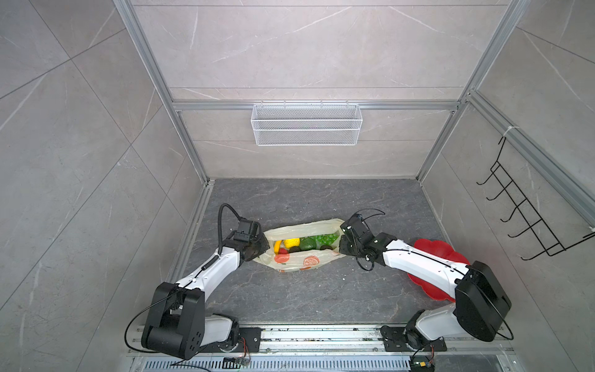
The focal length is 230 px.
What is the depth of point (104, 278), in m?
0.652
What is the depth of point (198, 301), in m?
0.425
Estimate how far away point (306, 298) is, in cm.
83.8
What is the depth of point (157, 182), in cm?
87.5
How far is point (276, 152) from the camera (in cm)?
115.1
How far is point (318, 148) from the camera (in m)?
1.118
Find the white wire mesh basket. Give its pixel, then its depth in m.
(269, 127), 0.903 m
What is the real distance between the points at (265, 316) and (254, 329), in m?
0.053
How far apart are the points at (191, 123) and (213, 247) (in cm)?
56.2
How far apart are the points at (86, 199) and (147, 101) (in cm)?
42.9
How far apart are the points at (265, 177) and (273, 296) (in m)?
0.637
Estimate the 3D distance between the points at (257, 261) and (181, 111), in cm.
70.8
